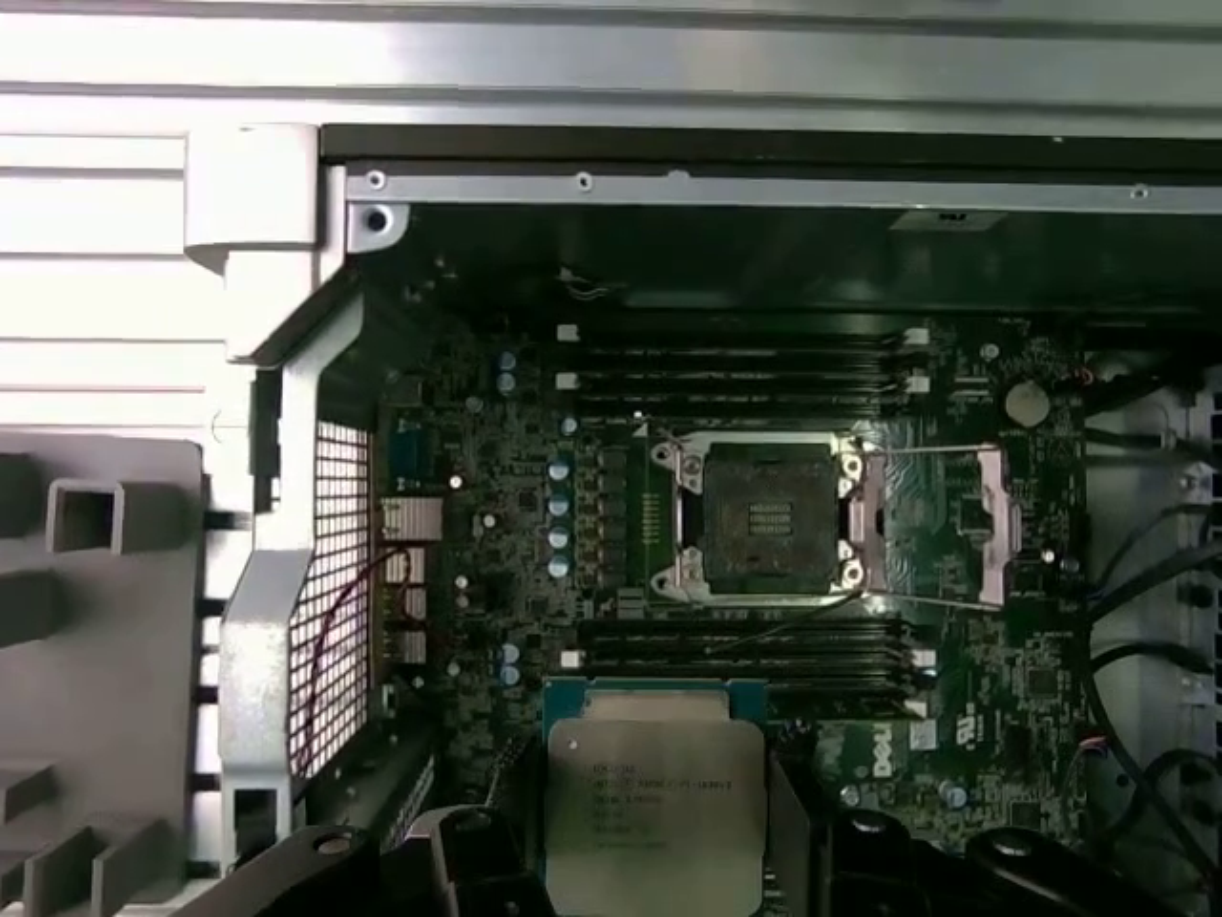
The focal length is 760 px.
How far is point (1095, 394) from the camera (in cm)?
34.7
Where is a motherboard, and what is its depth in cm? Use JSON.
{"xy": [833, 516], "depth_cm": 32.9}
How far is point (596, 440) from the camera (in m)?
0.330
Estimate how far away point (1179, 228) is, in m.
0.200
